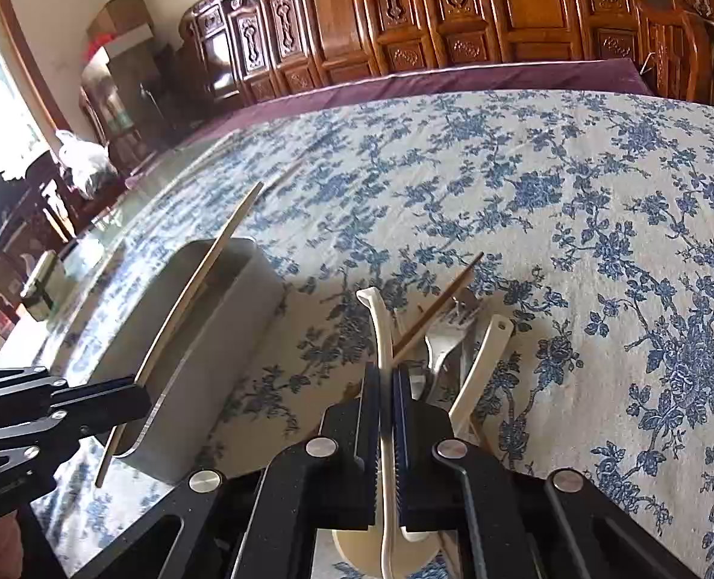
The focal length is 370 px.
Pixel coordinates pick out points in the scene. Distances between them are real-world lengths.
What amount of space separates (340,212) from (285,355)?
17.6cm

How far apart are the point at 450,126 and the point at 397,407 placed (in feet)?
1.457

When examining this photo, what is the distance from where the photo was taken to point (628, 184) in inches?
10.67

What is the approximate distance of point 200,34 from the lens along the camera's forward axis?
143.0 cm

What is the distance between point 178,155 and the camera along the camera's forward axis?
90.0cm

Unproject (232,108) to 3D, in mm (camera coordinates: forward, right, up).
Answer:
(1616, -634, 893)

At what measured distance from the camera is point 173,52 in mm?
1587

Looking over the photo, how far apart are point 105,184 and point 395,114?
1741mm

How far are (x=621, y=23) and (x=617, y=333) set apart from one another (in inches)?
42.95

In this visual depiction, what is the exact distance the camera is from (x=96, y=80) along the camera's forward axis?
1419 mm

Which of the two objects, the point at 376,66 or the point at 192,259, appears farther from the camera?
the point at 376,66

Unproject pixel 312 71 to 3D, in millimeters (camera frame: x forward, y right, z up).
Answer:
(1295, -193, 868)

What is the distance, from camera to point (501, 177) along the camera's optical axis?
336mm

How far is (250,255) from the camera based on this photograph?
31.9 cm

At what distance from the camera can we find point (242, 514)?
67mm

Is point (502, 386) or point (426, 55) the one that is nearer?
point (502, 386)

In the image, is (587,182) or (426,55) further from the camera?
(426,55)
